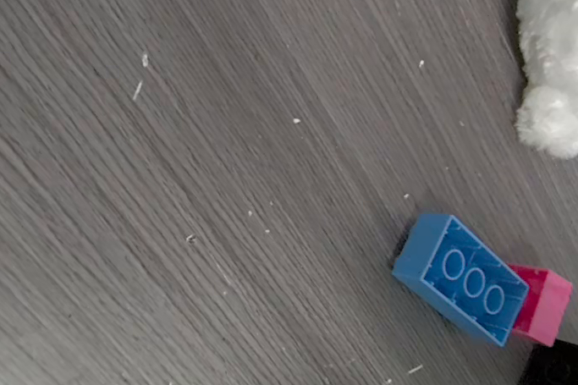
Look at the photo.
**Estimate the long blue brick at x=459, y=281's real width, not how big it looks in the image. (in cm) Roughly is fine.**
Roughly 4 centimetres

**Which of the black brick at x=561, y=377 and the long blue brick at x=459, y=281 is the camera farther from?**
The black brick

**What length does the long blue brick at x=459, y=281 have (cm)? Roughly is fine.**
Roughly 7 centimetres

**The pink brick at x=545, y=304 is how far from the camera (cm)? Roughly is fine.**
Roughly 27 centimetres

